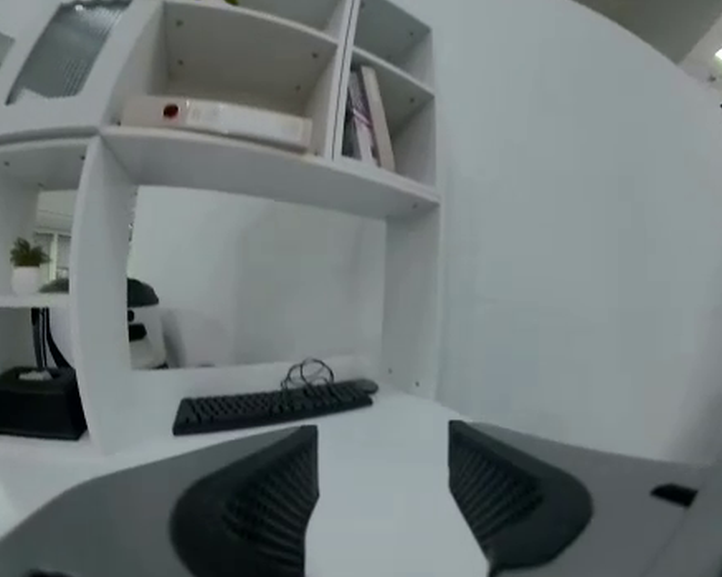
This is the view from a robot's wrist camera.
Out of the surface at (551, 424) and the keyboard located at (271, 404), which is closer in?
Going with the keyboard located at (271, 404).
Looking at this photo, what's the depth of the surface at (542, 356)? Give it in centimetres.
68.2cm.
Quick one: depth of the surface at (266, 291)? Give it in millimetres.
Close to 964mm.
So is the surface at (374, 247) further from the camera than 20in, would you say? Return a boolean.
true
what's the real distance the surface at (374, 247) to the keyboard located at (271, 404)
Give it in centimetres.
They're about 58.6cm apart.
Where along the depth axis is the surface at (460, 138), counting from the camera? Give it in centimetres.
Estimated at 77.8cm.
